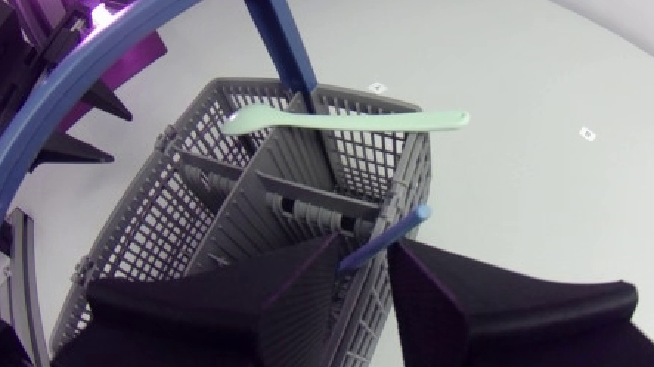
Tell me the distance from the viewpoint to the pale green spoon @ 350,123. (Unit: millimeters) 169 mm.
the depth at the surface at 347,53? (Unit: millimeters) 403 mm.
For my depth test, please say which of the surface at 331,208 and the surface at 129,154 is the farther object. The surface at 129,154.
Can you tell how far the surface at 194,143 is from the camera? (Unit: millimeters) 220 mm.
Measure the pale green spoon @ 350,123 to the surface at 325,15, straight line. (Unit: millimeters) 383 mm.
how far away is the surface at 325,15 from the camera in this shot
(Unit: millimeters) 475 mm.
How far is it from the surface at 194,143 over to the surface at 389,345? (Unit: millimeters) 193 mm.
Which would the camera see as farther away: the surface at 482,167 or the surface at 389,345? The surface at 482,167.
